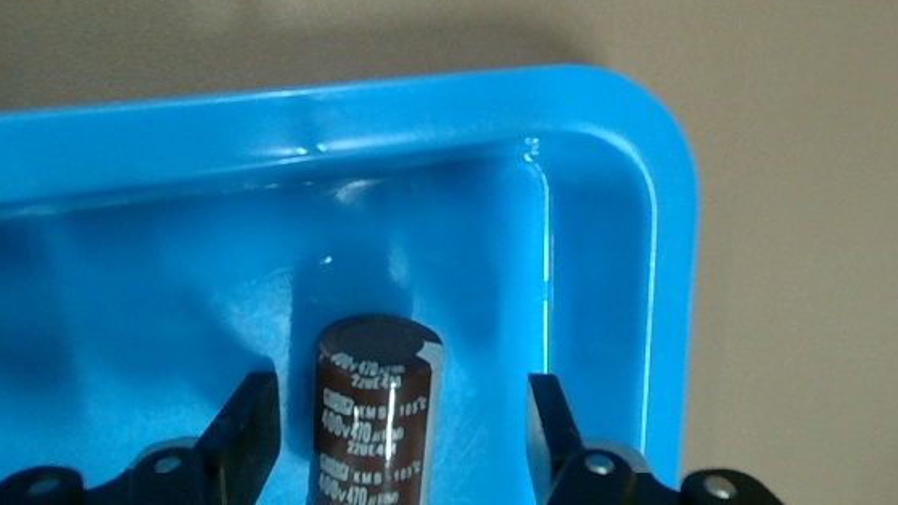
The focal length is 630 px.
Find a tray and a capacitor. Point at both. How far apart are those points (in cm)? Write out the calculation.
Tray: at (123, 256), depth ≈ 13.4 cm
Capacitor: at (377, 361), depth ≈ 13.3 cm
Gap in the image plane ≈ 5.9 cm
Depth gap = 13.4 − 13.3 = 0.1 cm
Distance = √(gap in the image plane² + depth gap²) = √(5.9² + 0.1²) = 5.9 cm
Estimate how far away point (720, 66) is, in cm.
17.5
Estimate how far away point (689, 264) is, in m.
0.15
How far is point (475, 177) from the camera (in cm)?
15.7
